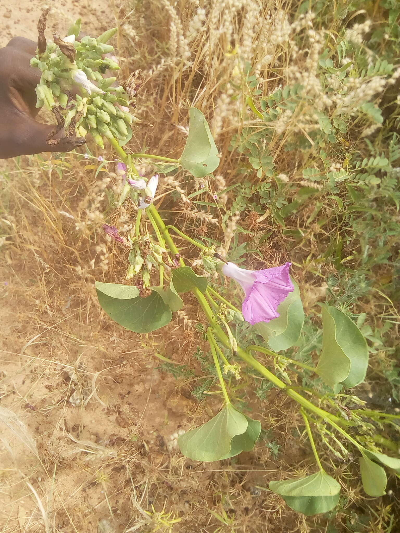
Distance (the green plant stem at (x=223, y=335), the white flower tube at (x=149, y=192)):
15 cm.
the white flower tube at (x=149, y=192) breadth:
1 cm.
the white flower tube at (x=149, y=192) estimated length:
3 cm.
